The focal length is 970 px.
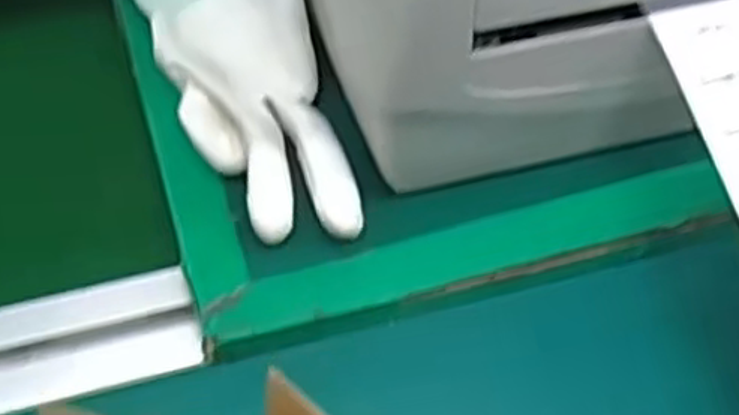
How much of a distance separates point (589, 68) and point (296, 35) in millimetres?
110

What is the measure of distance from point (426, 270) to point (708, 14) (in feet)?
0.412

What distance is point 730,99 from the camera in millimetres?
309

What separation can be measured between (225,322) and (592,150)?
14.7 centimetres

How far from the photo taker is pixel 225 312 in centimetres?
32.9

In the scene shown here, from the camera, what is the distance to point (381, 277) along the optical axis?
341 mm

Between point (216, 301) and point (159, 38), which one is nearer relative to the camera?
point (216, 301)

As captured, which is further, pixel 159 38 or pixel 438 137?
pixel 159 38

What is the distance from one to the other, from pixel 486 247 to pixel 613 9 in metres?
0.093

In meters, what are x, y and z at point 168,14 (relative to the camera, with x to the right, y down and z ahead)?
(-0.080, -0.077, 0.380)

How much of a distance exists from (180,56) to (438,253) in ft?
0.400

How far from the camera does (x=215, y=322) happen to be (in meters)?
0.327

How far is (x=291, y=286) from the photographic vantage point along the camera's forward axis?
0.335 metres

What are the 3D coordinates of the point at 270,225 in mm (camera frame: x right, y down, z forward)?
(-35, 6, 336)

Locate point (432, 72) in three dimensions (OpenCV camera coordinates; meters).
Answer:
(0.019, -0.042, 0.302)

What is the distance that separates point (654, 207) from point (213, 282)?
15.8 cm

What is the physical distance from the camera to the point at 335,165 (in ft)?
1.136

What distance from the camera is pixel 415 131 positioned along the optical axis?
33.0cm

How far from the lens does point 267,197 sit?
0.339 meters

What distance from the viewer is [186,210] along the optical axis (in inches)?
13.81
